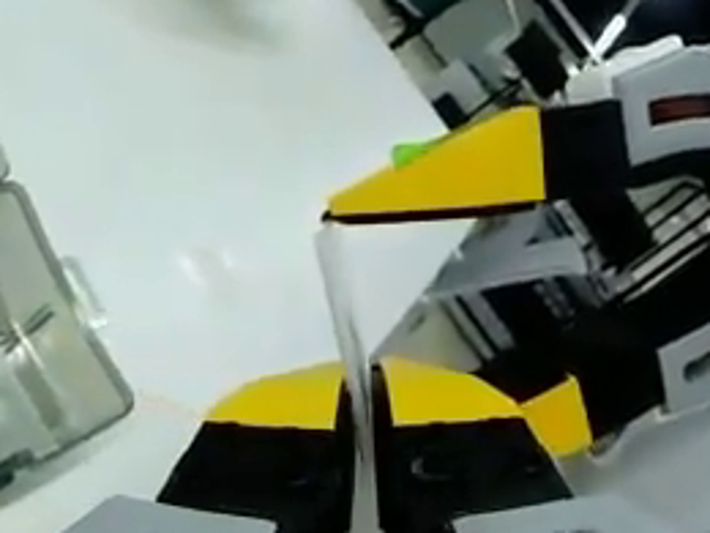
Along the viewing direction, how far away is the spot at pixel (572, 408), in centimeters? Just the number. 12.5
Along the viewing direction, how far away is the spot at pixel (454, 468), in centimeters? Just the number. 7.9
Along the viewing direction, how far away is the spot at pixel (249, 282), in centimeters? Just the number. 43.7
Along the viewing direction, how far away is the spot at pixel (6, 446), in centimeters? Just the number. 20.7
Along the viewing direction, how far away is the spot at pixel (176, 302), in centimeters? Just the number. 35.6
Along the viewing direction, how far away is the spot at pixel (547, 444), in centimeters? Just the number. 12.7
